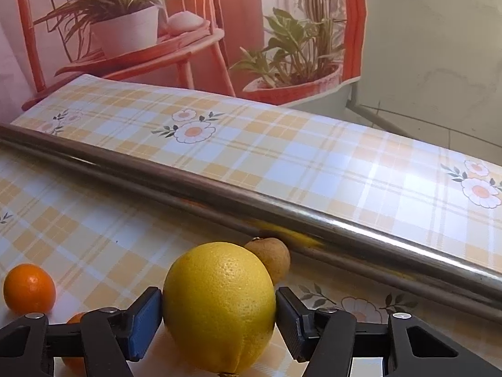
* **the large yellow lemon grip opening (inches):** 1.8
